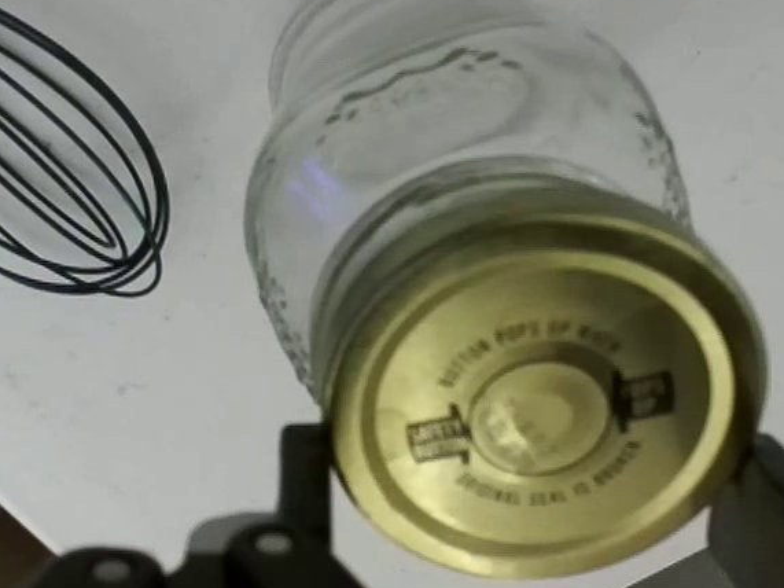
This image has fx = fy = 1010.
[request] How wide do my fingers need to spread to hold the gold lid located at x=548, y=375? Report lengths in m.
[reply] 0.064
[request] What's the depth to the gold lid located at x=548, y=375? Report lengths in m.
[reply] 0.150
